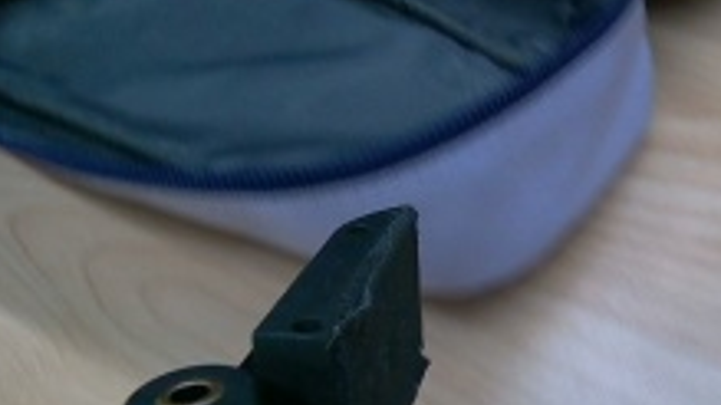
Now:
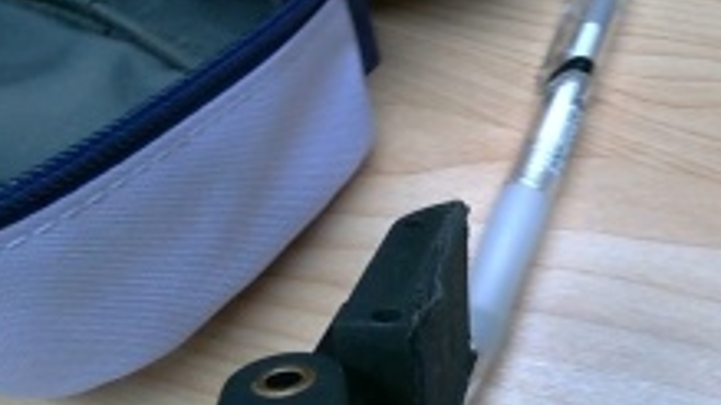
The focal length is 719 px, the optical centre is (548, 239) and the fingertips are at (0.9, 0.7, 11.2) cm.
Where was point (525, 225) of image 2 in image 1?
out of view
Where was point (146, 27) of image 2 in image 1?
[452, 17]
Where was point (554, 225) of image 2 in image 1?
out of view
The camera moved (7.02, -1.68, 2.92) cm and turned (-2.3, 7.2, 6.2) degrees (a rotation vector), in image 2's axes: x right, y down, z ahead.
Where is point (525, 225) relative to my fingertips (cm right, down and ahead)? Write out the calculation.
Same point in image 1: out of view, so can't triangulate
Depth by eye: about 14.9 cm
Right of the camera = (x - centre x) * depth / focal length = (525 - 548) * 14.9 / 719 = -0.5 cm
Down from the camera = (y - centre y) * depth / focal length = (225 - 239) * 14.9 / 719 = -0.3 cm
From the fingertips = (right, down, depth) - fingertips = (-0.5, -0.3, 14.9) - (0.9, 0.7, 11.2) = (-1.4, -1.0, 3.7) cm
Between the fingers? no
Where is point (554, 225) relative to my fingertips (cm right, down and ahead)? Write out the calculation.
Same point in image 1: out of view, so can't triangulate
Depth by eye: about 15.9 cm
Right of the camera = (x - centre x) * depth / focal length = (554 - 548) * 15.9 / 719 = 0.1 cm
Down from the camera = (y - centre y) * depth / focal length = (225 - 239) * 15.9 / 719 = -0.3 cm
From the fingertips = (right, down, depth) - fingertips = (0.1, -0.3, 15.9) - (0.9, 0.7, 11.2) = (-0.8, -1.0, 4.7) cm
Between the fingers? no
